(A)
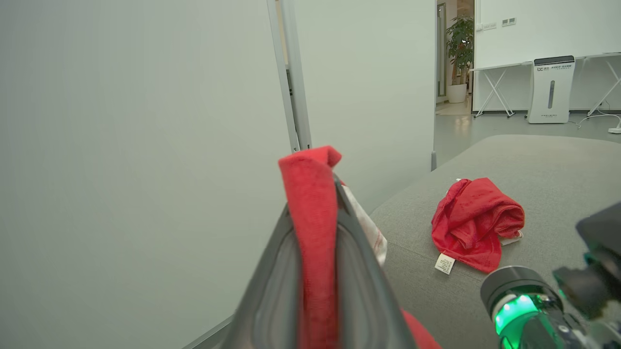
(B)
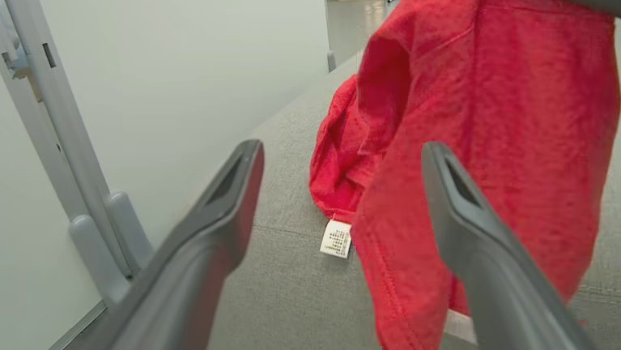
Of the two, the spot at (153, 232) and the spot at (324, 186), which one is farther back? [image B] the spot at (153, 232)
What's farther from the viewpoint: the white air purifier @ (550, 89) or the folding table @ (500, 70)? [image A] the folding table
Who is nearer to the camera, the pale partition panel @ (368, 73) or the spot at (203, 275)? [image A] the spot at (203, 275)
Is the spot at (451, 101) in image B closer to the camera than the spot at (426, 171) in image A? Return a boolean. true
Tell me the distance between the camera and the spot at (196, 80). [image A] 515 millimetres
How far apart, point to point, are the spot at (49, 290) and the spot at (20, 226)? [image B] 111 millimetres
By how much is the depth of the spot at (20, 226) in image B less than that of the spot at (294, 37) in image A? 102 millimetres
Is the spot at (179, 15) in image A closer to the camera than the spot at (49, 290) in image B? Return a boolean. true
